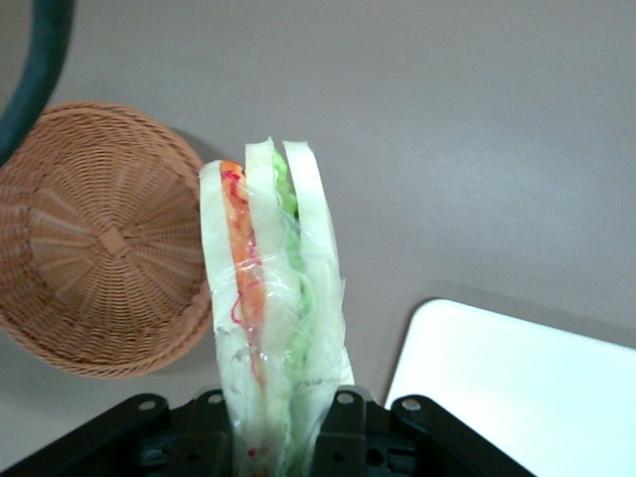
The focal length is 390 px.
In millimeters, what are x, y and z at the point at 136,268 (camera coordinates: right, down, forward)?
(-211, 29, 440)

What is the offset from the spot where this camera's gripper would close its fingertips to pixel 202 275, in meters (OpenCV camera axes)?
(-0.123, -0.016, 0.274)

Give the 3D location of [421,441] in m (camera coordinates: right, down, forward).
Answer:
(0.026, 0.051, 0.099)

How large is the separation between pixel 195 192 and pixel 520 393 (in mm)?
437

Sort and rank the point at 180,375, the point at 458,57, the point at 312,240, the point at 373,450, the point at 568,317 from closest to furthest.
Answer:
the point at 373,450
the point at 312,240
the point at 458,57
the point at 568,317
the point at 180,375

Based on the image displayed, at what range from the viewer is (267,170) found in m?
0.159

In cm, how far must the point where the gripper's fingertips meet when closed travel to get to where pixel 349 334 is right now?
29.9

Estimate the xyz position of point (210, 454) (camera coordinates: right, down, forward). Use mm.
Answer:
(-25, 47, 85)

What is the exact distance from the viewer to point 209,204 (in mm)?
155

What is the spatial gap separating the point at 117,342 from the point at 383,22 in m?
0.464

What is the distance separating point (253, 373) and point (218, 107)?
37.7 centimetres

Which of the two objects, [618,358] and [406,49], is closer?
[406,49]

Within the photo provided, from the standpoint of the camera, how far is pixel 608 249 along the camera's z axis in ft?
1.384

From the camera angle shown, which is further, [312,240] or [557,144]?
[557,144]

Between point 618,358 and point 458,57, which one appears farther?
point 618,358

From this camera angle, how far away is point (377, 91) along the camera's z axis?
0.414 meters

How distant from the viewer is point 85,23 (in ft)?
1.391

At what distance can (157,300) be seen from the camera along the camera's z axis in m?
0.445

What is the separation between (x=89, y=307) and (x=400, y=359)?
372 mm

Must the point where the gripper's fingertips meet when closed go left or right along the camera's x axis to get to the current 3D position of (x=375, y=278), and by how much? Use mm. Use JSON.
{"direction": "right", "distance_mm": 75}

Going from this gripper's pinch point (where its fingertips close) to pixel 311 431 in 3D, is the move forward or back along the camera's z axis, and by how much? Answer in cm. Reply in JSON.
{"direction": "back", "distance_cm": 5.6}

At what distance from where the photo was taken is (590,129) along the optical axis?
0.406 m

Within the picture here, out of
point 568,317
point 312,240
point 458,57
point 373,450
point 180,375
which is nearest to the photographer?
point 373,450

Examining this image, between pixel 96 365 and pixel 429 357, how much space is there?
1.229 ft

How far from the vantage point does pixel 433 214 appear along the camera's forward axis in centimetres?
42.9

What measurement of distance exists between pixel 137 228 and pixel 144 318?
10.8 centimetres

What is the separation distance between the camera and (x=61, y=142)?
1.364ft
